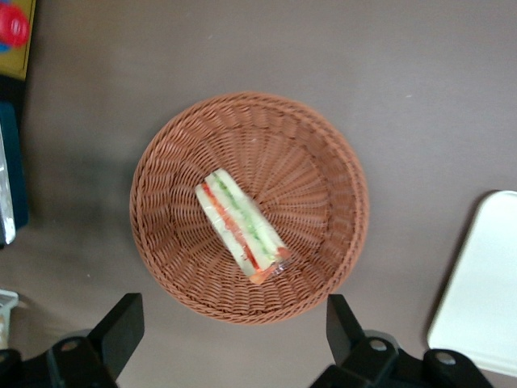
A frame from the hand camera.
Q: Is the arm more likely to bump nearby things while moving the sandwich than while moving the round reddish-brown wicker basket at column 314, row 162?
A: No
Q: What sign is the cream tray at column 485, row 283's horizontal offset from centre if rightward counts as positive, positive or negative?
A: Positive
Q: Held at the same distance in front of a wrist camera, which would block more of the view, the round reddish-brown wicker basket at column 314, row 162 or the sandwich?
A: The round reddish-brown wicker basket
